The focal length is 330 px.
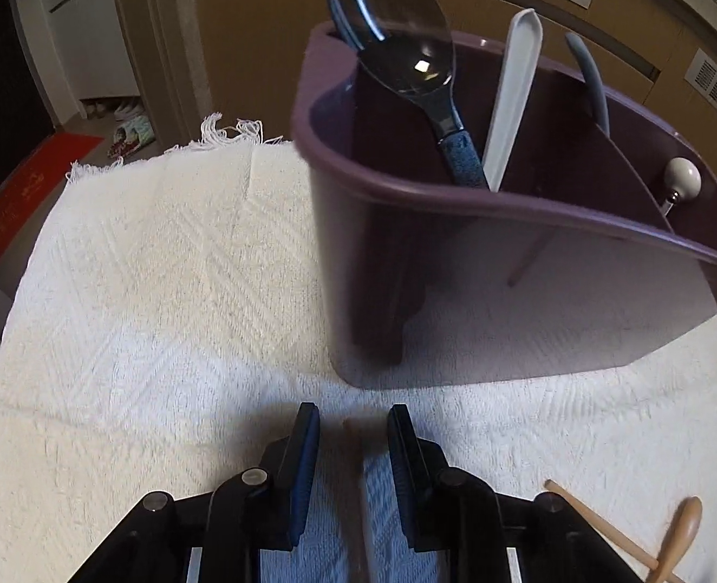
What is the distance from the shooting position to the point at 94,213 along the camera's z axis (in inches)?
6.62

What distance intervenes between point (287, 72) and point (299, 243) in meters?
0.691

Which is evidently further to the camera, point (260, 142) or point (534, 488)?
point (260, 142)

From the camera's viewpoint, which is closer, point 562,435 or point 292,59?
point 562,435

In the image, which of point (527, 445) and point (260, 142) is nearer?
point (527, 445)

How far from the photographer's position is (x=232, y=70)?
671mm

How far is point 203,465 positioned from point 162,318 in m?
0.070

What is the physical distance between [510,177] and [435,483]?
113 mm

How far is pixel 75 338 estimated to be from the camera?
12.6cm

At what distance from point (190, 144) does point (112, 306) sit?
5.01 inches

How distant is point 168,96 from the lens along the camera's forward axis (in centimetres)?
63.6

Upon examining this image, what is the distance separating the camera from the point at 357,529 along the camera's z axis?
0.100 m

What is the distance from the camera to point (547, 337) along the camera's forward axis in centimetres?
8.8

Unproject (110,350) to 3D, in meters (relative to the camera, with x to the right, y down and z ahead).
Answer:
(-0.119, 0.025, 0.126)

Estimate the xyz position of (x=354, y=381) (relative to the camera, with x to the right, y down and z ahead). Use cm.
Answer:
(-0.1, 3.4, 12.2)

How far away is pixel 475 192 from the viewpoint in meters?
0.040

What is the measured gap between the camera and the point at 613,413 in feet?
0.419
